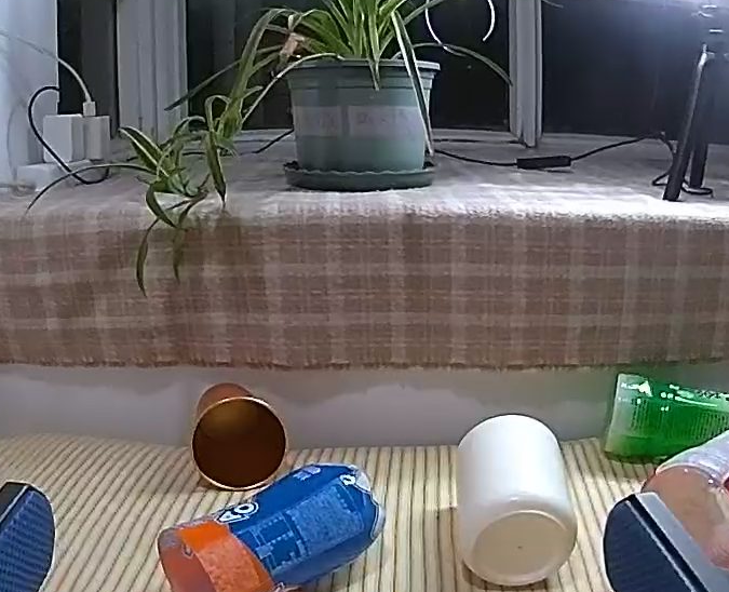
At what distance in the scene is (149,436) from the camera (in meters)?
0.56

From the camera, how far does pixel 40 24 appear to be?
0.69 metres

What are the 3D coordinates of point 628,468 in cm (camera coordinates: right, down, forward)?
(21.1, 13.5, 48.8)

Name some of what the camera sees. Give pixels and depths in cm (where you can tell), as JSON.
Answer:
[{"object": "copper cup", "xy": [237, 435], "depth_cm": 49.2}, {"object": "checked-cloth window ledge", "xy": [429, 293]}, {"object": "green cup", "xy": [672, 417], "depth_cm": 47.2}, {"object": "white cup", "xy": [512, 514], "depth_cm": 34.5}, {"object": "potted plant", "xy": [359, 120], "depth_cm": 57.8}, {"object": "blue-orange cup", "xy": [272, 560], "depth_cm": 32.8}]

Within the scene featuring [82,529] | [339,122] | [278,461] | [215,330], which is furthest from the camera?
[339,122]

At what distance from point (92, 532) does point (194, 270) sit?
0.22 m

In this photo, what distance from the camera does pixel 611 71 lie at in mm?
1221

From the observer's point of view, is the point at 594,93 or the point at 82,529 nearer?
the point at 82,529

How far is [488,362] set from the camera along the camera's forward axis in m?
0.54

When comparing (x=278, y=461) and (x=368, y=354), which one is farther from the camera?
(x=368, y=354)

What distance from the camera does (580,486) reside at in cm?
46.8

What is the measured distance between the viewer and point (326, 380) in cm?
54.3

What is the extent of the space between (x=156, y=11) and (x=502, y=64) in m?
0.67

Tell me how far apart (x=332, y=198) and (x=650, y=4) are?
1.03m

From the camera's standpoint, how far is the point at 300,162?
2.046 feet

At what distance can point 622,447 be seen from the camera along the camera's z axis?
0.49m

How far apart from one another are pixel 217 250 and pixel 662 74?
110.6 centimetres

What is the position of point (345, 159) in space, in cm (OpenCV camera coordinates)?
(-1.7, -12.3, 59.0)
